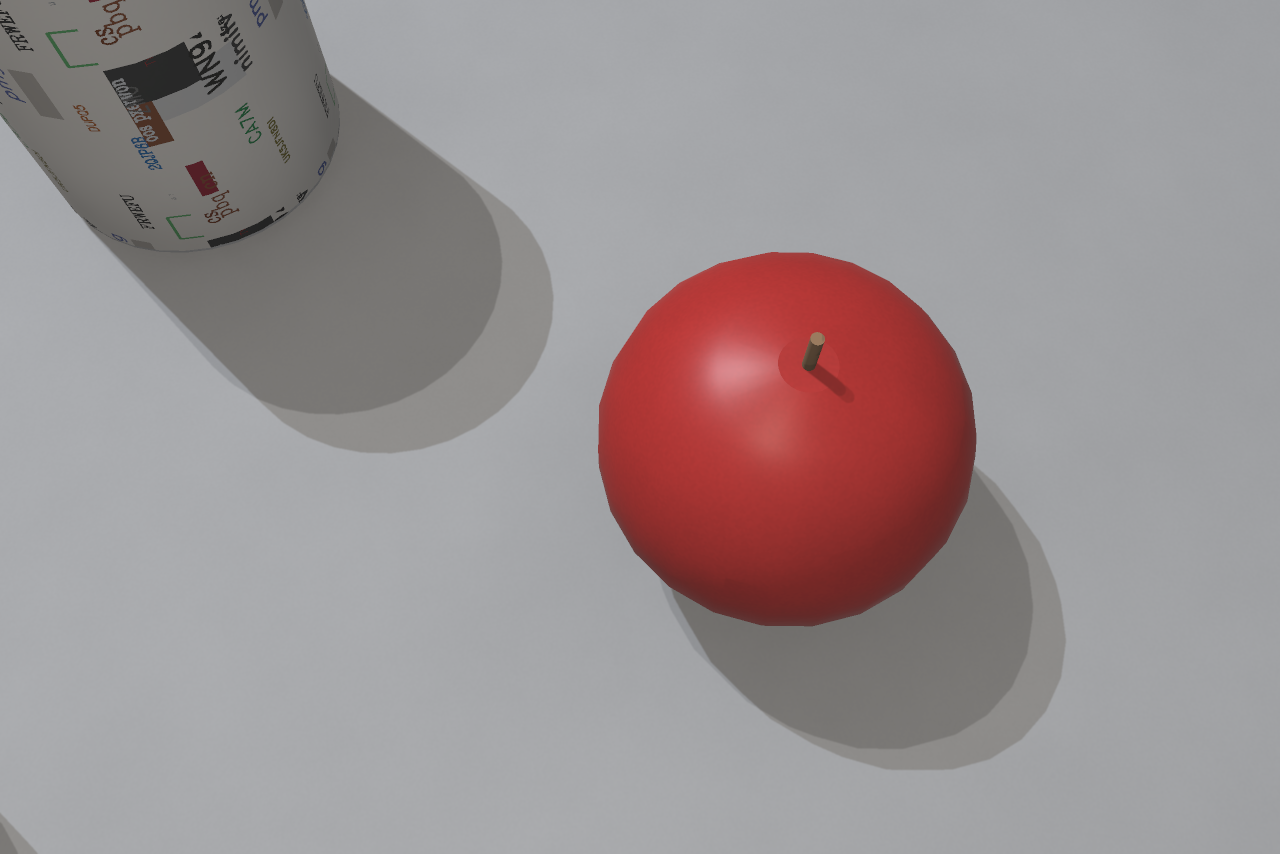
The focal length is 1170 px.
What is the distance between the camera and the spot at pixel (209, 66)? Use a full sentence.

From the viewpoint of this photo, the spot at pixel (209, 66) is 242 millimeters away.

Pick the farther one: the spot at pixel (453, 204) or the spot at pixel (1254, 806). Use a full sentence.

Seen from the camera, of the spot at pixel (453, 204) and the spot at pixel (1254, 806) the further one is the spot at pixel (453, 204).

How far apart, point to point, are the spot at pixel (1254, 806) and the spot at pixel (209, 66)? Use a full sentence.

The estimated distance from the spot at pixel (209, 66) to the spot at pixel (1254, 806) is 269 millimeters.

distance camera the spot at pixel (892, 58)
Use a full sentence.

The camera sees the spot at pixel (892, 58) at a depth of 323 millimeters.

